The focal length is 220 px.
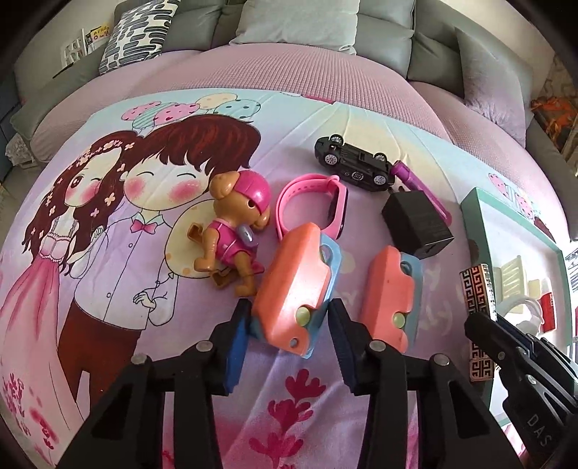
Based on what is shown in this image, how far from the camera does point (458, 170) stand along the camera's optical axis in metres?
0.221

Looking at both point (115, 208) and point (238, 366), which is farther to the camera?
point (115, 208)

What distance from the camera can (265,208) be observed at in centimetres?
14.1

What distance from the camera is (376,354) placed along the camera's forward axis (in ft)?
0.239

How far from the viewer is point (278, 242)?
15.3cm

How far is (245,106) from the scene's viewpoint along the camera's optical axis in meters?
0.235

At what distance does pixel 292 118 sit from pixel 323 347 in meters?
0.234

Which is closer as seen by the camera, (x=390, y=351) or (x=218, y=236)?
(x=390, y=351)

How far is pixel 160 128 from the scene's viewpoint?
20.4 cm

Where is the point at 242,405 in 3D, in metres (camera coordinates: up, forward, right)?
(-0.091, 0.103, -0.027)

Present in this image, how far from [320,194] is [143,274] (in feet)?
0.491

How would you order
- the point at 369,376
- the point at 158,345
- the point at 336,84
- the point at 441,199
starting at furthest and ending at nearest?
the point at 336,84 > the point at 441,199 > the point at 158,345 > the point at 369,376

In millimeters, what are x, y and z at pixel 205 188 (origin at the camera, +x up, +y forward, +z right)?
(49, 169, -67)

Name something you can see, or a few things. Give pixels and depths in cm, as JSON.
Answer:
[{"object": "orange-and-blue plastic toy", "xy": [294, 285], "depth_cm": 10.8}]

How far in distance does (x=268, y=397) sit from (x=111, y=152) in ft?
0.959

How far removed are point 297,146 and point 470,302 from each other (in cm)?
19.8

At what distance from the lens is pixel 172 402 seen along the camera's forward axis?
0.098 meters

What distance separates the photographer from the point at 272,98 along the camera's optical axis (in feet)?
0.831
